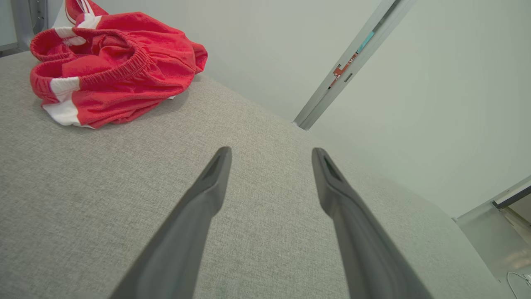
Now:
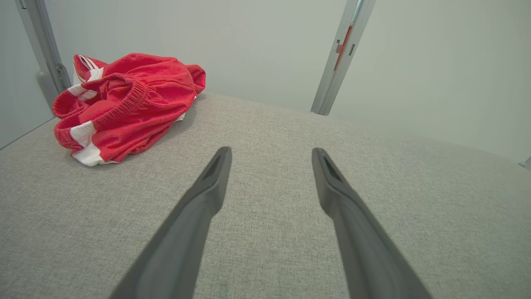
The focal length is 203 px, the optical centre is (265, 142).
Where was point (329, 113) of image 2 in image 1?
[309, 128]
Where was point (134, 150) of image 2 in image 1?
[116, 120]
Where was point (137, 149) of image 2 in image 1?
[119, 120]
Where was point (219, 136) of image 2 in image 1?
[207, 128]
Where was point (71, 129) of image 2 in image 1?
[52, 80]
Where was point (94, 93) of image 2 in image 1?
[83, 41]
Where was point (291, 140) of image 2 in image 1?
[276, 151]
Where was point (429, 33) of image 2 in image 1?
[417, 85]
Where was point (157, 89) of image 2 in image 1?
[158, 62]
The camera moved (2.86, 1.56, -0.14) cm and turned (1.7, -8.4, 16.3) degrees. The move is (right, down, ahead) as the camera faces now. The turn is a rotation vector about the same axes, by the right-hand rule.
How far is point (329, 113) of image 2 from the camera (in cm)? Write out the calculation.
In image 1: (309, 128)
Lens distortion: small
Without the rotation = (309, 128) rotated by (-1.7, 8.4, -16.3) degrees = (336, 117)
Disparity in x = 336 - 329 = 7 px, too small to triangulate
Estimated depth ≈ 78.5 cm
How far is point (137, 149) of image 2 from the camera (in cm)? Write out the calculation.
In image 1: (119, 120)
Lens distortion: small
Without the rotation = (119, 120) rotated by (-1.7, 8.4, -16.3) degrees = (160, 162)
Disparity in x = 160 - 137 = 23 px
Pixels from centre = 160 - 265 = -105 px
Depth = (focal length * move right - pixels from centre * move ahead) / disparity = (203 * 2.86 - (-105) * (-0.14)) / 23 = (580.58 - 14.7) / 23 = 565.88 / 23 = 24.6 cm
